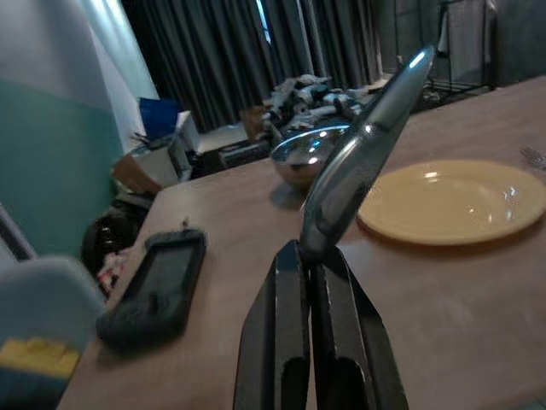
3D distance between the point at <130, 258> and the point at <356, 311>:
20.5 inches
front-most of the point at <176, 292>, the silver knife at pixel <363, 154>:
The silver knife at pixel <363, 154>
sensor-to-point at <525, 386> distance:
8.7 inches
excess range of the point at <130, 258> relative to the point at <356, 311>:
18.1 inches
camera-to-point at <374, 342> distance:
2.6 inches
